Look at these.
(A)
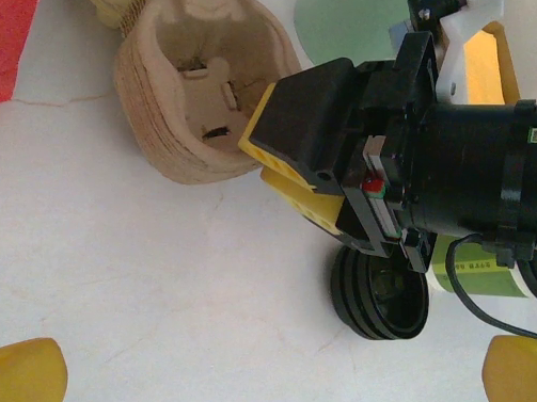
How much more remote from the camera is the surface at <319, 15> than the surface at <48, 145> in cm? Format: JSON {"estimate_cm": 13.2}
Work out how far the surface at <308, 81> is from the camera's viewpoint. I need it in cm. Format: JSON {"estimate_cm": 19.3}
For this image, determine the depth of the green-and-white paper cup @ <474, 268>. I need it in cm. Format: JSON {"estimate_cm": 39.6}
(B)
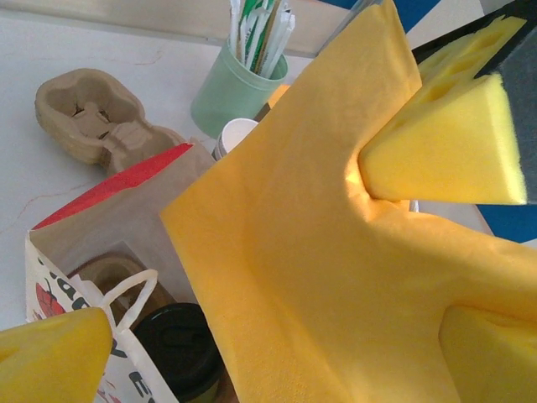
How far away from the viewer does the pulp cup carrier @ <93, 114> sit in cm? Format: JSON {"estimate_cm": 43.9}
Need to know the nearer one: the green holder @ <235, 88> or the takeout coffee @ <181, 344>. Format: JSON {"estimate": "takeout coffee"}
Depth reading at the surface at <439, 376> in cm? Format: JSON {"estimate_cm": 10.0}
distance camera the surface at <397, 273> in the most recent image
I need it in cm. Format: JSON {"estimate_cm": 9.4}
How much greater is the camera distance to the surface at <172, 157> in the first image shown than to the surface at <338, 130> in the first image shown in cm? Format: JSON {"estimate_cm": 4.2}
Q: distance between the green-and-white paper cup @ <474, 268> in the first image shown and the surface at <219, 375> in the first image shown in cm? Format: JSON {"estimate_cm": 25.9}
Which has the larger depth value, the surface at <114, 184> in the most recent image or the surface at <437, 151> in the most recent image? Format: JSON {"estimate": "surface at <114, 184> in the most recent image"}
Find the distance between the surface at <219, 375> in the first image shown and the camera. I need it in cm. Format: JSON {"estimate_cm": 28.9}
